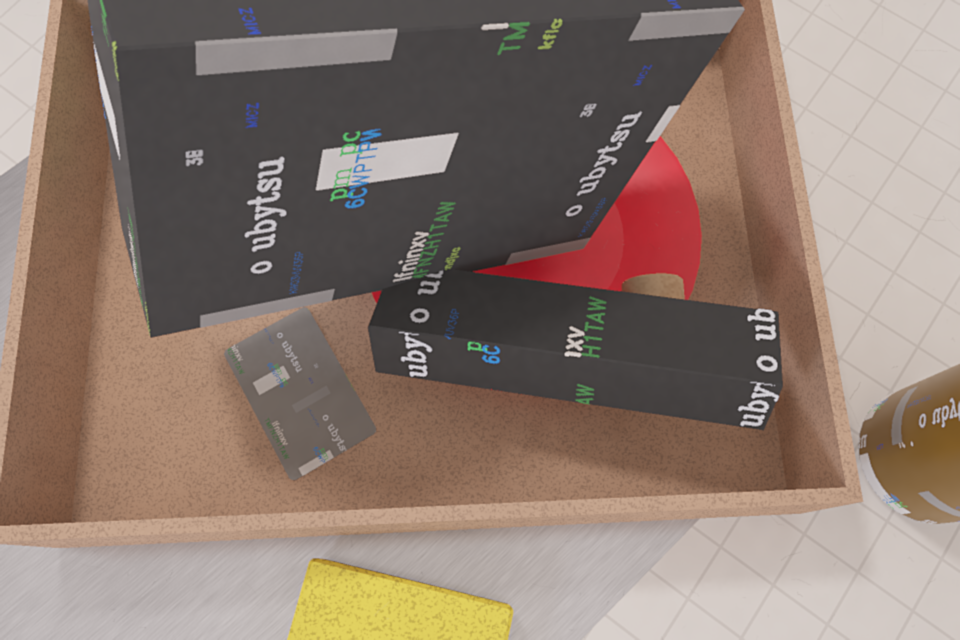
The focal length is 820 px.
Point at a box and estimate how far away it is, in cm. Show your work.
Location: (582, 345)
Edge pixels: (371, 317), (781, 372)
Size in pixels = sqrt((781 - 371)^2 + (372 - 317)^2) = 414 px
True size: about 18.8 cm
Distance from the camera = focal length * true size / size in pixels = 820 * 18.8 / 414 = 37.2 cm
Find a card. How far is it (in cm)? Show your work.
Location: (299, 393)
Edge pixels: (263, 329), (335, 456)
Size in pixels = sqrt((335 - 263)^2 + (456 - 329)^2) = 146 px
True size: about 8.5 cm
Distance from the camera = focal length * true size / size in pixels = 820 * 8.5 / 146 = 47.7 cm
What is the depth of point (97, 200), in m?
0.485
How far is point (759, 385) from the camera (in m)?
0.361
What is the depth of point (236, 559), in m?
0.435
